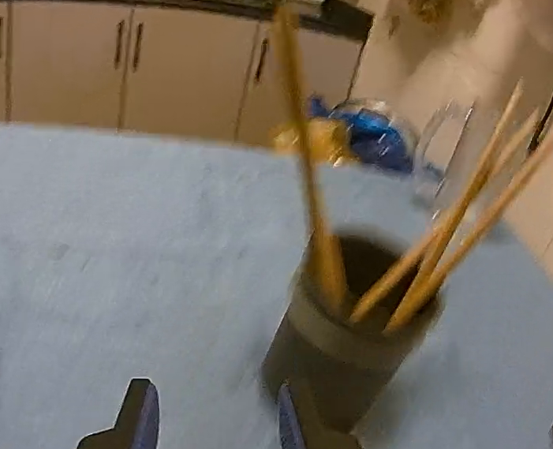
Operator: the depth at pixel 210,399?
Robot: Maybe 10.9 inches.
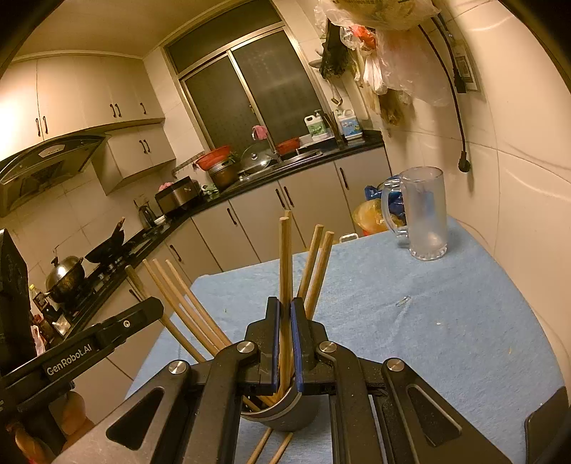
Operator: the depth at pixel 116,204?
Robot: Maybe 55.2 inches.
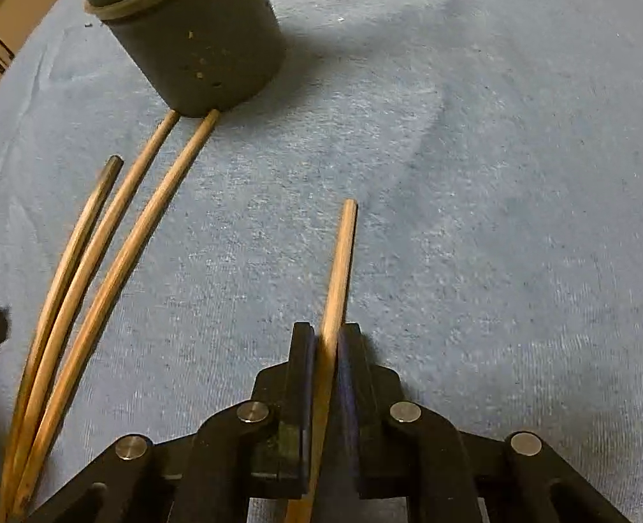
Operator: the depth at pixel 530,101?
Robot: Maybe 5.7 inches.
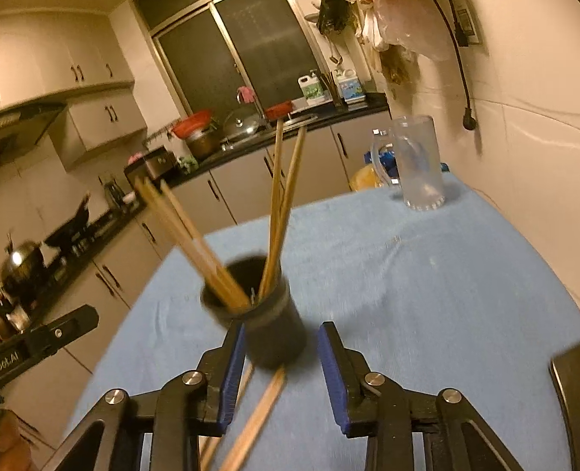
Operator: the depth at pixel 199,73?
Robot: Maybe 66.9 inches.
